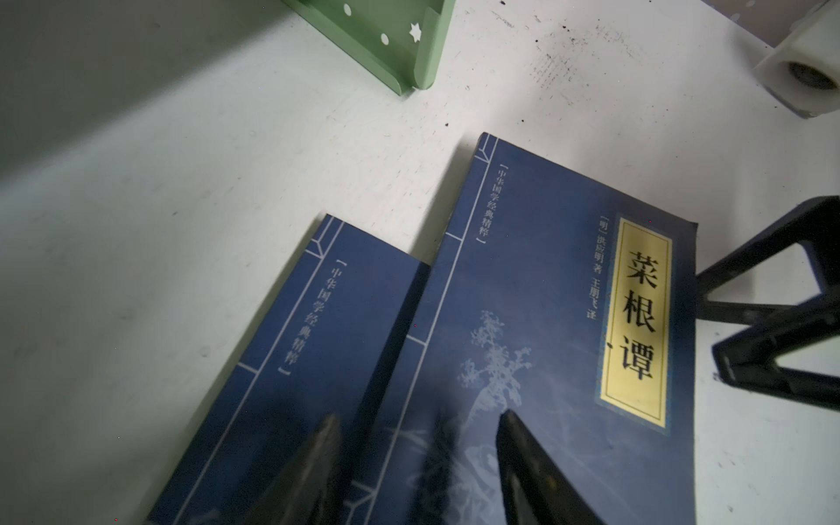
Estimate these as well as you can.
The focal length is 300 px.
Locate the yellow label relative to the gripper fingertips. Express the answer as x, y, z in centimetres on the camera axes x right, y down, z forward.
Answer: 9.9, 0.0, 4.0
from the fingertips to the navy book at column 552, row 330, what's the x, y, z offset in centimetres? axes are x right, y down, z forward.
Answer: 6.2, -1.8, 4.0
